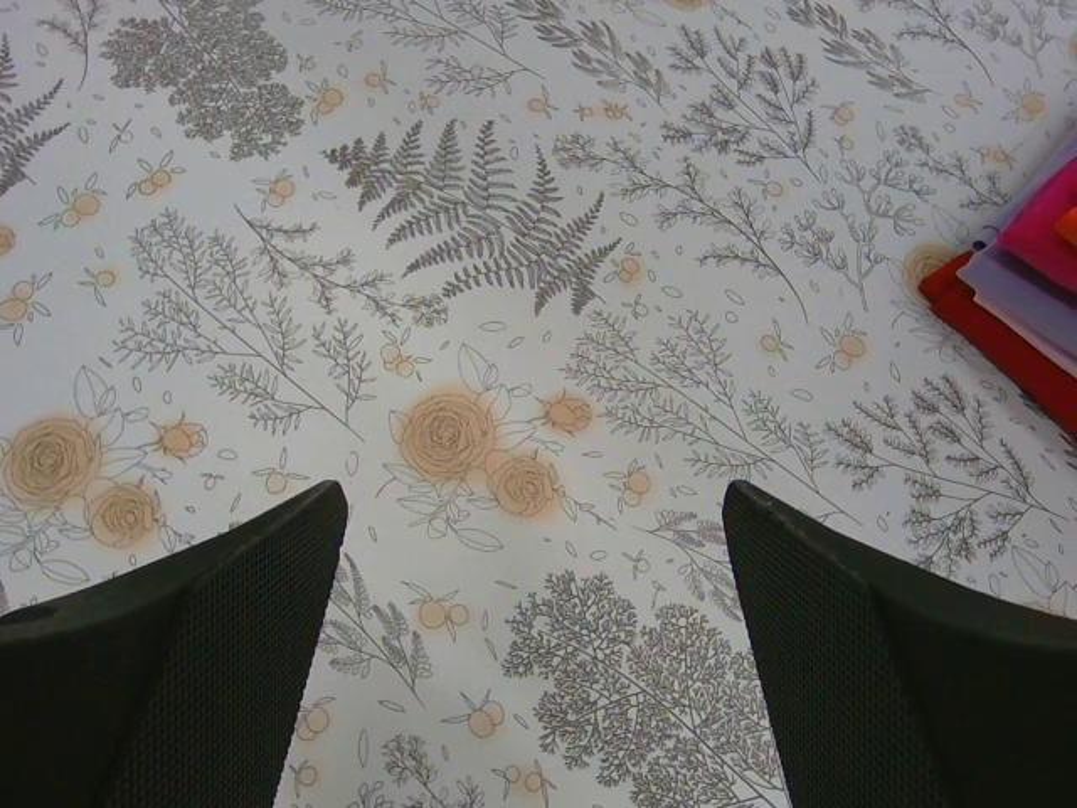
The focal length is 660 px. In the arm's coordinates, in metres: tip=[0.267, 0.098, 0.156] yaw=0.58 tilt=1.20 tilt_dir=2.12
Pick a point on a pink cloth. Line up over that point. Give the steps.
Pink cloth: at (1030, 236)
Spot straight below the gripper: (512, 562)
Gap right in the image ≈ 0.210 m
Gap up in the image ≈ 0.125 m
Image right, in the arm's axes = (cos(yaw), sin(yaw)) = (cos(0.58), sin(0.58)) = (0.836, 0.548)
Image up, in the arm's axes = (-sin(yaw), cos(yaw)) = (-0.548, 0.836)
Move = gap right * image right + gap up * image up = 0.210 * (0.836, 0.548) + 0.125 * (-0.548, 0.836) = (0.107, 0.220) m
Goal = tip + move = (0.267, 0.098) + (0.107, 0.220) = (0.374, 0.318) m
Length of the move = sqrt(0.107^2 + 0.220^2) = 0.245 m
Already lined up (within 0.02 m)? 0.245 >= 0.02, so no
